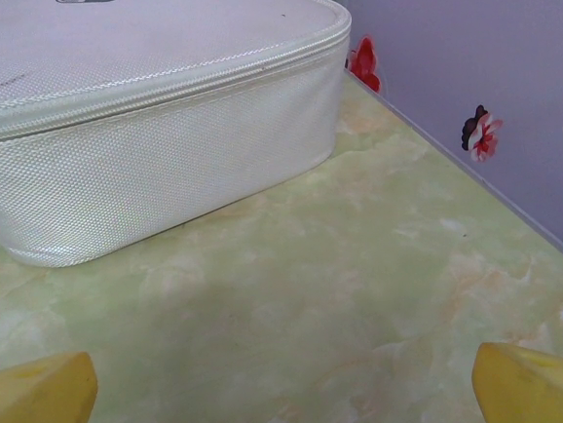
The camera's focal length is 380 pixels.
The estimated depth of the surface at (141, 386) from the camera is 6.2 in.
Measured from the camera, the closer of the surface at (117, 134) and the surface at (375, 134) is the surface at (117, 134).
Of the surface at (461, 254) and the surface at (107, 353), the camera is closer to the surface at (107, 353).
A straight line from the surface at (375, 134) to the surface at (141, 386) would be 9.1 in long.
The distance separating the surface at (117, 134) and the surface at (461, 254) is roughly 7.4 in.
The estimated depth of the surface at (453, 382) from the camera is 6.3 in.
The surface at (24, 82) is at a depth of 6.0 in.
